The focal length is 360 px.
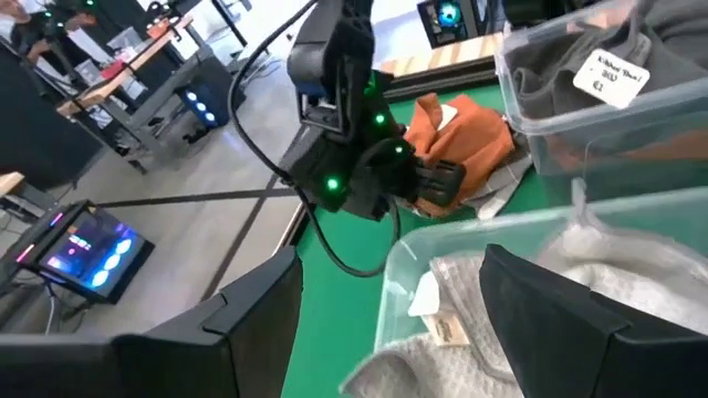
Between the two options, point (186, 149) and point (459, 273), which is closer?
point (459, 273)

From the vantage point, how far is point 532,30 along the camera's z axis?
1.381ft

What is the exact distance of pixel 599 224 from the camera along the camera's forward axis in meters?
0.237

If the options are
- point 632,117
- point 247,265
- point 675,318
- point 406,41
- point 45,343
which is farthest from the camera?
point 406,41

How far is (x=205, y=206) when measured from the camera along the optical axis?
2574 millimetres

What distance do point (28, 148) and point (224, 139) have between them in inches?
84.71

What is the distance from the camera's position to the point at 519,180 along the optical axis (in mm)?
459

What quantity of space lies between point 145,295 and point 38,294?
0.830 meters

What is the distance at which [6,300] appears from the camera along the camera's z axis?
228.7cm

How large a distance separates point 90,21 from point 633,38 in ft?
12.746

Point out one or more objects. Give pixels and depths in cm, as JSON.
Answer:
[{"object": "orange towel", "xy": [465, 126], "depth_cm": 49.2}]

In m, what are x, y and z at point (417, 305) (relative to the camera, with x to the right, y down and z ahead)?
(0.048, 0.083, 0.285)

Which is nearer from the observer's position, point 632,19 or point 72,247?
point 632,19

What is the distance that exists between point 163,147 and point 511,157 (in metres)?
3.524

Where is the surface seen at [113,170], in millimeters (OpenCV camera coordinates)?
(-2722, -346, 3954)

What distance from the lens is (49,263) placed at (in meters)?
2.075

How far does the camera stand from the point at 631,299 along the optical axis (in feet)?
0.772

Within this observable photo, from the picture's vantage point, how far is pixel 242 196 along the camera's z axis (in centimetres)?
243.9
